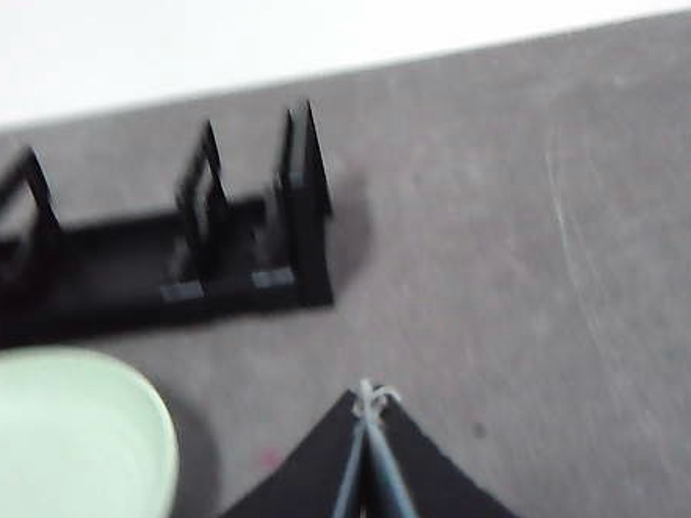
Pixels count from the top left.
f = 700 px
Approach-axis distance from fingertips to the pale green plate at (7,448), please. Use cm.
It's 16.0 centimeters.
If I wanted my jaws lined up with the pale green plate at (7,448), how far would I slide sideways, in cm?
16.8 centimeters left, more or less.
